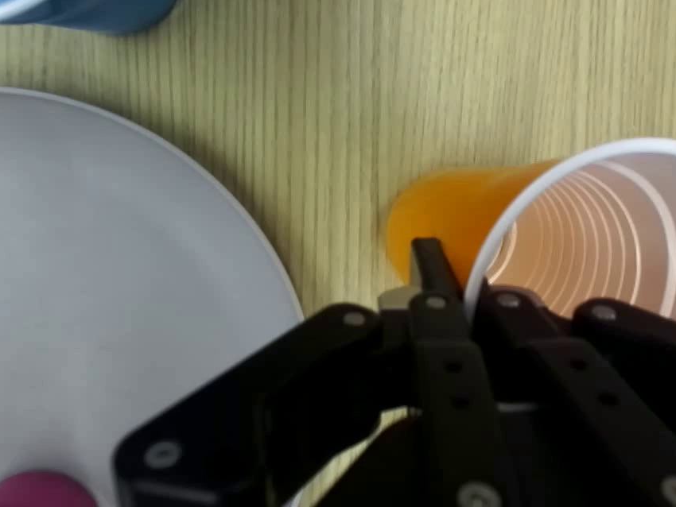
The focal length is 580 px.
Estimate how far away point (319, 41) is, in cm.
24.6
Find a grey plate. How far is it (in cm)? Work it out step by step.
Pixel: (59, 252)
Endpoints: (60, 97), (60, 471)
Size in the image = 471 - 97 = 374 px
True size ~ 16.6 cm
Depth = focal length * true size / size in the image = 580 * 16.6 / 374 = 25.7 cm
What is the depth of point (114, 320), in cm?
25.5
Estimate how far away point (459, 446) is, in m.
0.078
